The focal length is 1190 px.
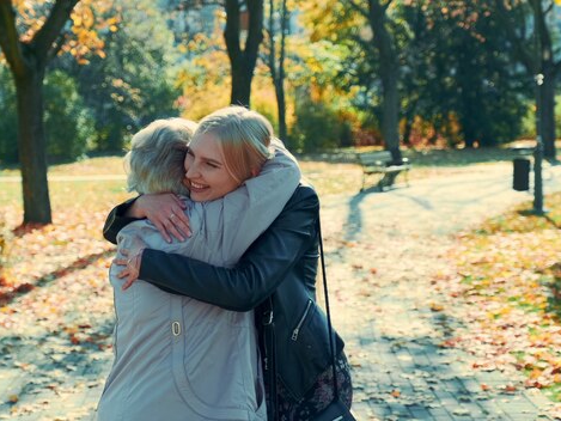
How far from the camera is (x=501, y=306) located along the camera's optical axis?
1056cm

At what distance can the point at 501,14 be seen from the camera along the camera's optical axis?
32.9 m

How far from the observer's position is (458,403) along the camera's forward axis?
23.2 feet

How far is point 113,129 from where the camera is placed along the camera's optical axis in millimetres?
47129

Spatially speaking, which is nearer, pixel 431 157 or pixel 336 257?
pixel 336 257

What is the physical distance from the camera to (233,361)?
2.77m

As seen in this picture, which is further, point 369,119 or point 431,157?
point 369,119

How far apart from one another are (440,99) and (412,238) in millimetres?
29993

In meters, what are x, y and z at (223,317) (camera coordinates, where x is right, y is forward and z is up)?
(-0.13, 2.79, -0.25)

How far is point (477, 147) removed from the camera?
46.4 meters

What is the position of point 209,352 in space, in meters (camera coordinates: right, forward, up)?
(-0.16, 2.76, -0.33)

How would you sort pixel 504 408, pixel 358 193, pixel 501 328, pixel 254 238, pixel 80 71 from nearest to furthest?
pixel 254 238, pixel 504 408, pixel 501 328, pixel 358 193, pixel 80 71

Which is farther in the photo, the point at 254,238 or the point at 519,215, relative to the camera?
the point at 519,215

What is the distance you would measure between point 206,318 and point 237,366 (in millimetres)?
132

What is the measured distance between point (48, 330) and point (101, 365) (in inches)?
60.6

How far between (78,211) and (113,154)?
24.6 meters

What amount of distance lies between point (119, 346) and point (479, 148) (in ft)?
143

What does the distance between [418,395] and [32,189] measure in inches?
449

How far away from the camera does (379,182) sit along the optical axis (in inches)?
958

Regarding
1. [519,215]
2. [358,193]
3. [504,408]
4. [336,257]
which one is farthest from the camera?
[358,193]

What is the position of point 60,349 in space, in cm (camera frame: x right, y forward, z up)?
(-166, 895, -105)

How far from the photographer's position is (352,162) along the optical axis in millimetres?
38459

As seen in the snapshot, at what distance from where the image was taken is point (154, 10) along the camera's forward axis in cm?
5168
